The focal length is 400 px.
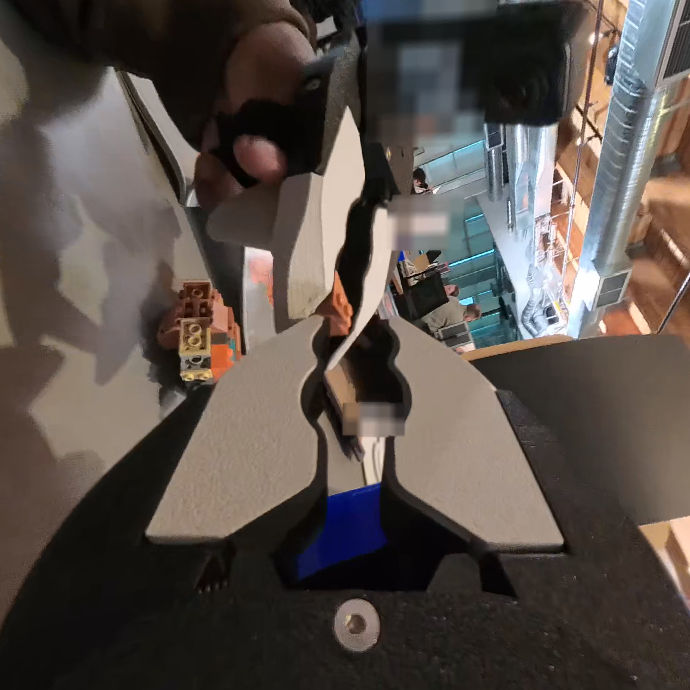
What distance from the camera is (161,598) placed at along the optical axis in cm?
5.6

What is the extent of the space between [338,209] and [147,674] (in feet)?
0.455

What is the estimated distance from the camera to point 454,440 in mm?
81

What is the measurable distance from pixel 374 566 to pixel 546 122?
0.246m

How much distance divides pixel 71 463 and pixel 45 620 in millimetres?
142

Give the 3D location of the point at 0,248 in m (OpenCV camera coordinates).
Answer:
(-0.144, -0.041, 0.173)

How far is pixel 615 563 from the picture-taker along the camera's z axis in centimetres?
6.0

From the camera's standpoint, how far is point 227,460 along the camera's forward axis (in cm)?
7.7

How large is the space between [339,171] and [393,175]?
0.055m

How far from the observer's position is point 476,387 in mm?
95

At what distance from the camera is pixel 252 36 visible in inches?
7.78

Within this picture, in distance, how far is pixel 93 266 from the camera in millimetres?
216

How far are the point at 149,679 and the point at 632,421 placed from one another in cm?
74.6

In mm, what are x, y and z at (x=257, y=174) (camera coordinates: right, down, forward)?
(-33, -64, 153)

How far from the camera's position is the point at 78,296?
0.202 meters

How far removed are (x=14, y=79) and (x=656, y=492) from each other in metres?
0.792

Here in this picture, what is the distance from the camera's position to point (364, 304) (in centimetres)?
17.5

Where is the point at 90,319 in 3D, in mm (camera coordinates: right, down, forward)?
(-127, -13, 204)
